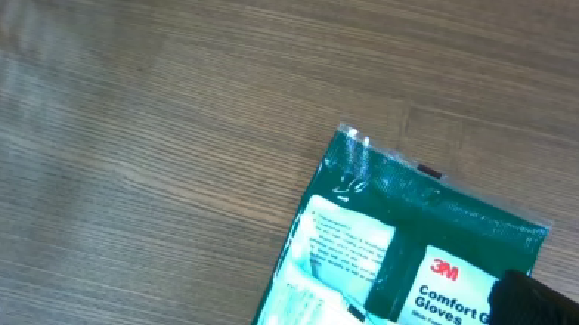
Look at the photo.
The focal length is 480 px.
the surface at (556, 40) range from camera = 13 inches
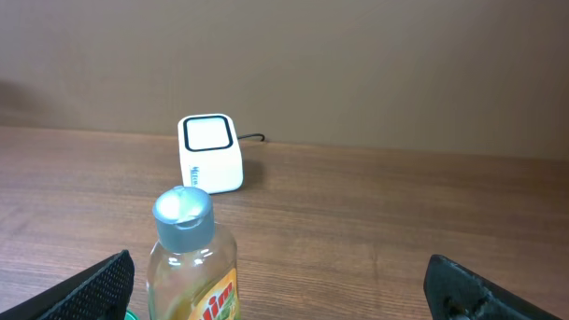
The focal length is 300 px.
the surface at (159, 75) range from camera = 24 inches
